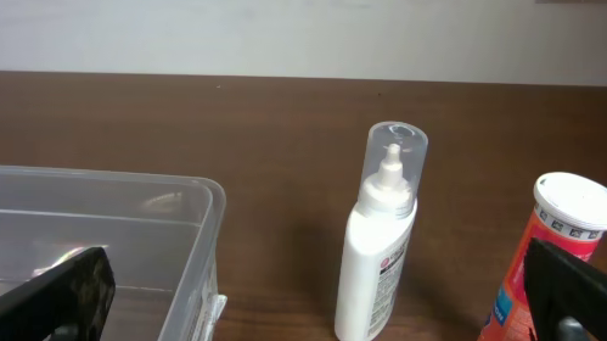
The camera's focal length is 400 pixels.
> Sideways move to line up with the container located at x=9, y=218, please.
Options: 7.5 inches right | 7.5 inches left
7.5 inches left
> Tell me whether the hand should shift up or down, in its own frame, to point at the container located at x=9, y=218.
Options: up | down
down
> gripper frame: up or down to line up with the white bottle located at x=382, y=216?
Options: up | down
down
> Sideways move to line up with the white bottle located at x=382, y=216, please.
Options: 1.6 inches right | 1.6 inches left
1.6 inches right
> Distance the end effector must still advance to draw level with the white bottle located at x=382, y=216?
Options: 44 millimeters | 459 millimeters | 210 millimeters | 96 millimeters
96 millimeters
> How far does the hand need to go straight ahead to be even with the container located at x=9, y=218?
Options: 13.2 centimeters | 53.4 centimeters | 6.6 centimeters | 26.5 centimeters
13.2 centimeters
